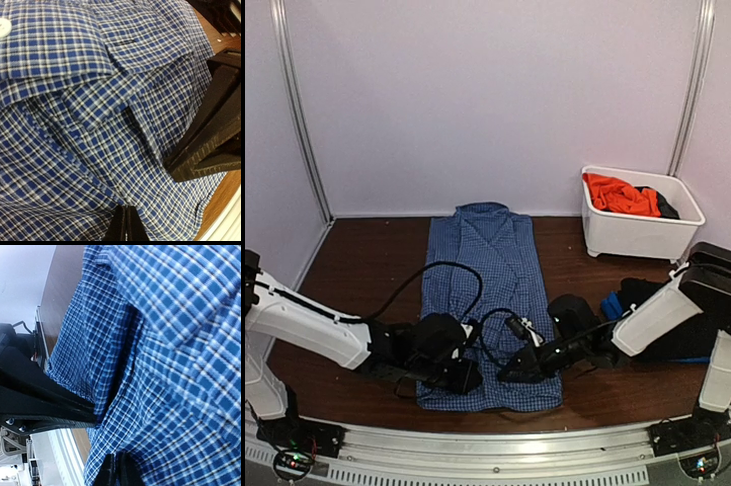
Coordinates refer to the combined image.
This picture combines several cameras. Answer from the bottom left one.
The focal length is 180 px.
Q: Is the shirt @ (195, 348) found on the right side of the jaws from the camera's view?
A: yes
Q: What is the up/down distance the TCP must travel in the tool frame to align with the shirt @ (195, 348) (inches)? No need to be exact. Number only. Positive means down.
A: -3
